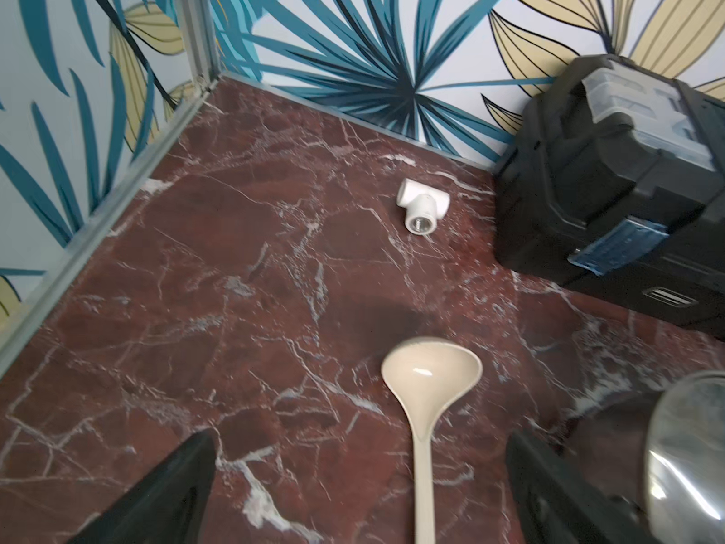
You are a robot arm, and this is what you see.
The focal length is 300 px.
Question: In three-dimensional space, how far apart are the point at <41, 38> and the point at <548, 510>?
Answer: Around 17.4 in.

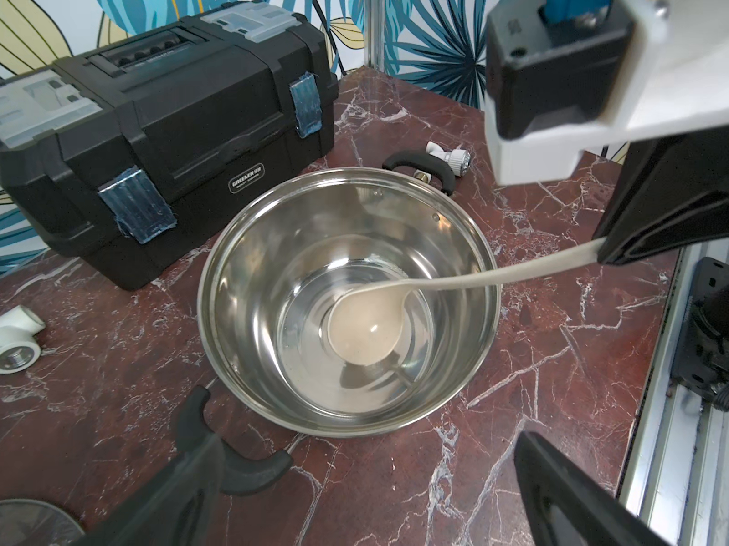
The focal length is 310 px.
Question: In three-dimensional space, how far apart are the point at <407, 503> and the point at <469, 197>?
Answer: Around 15.8 in.

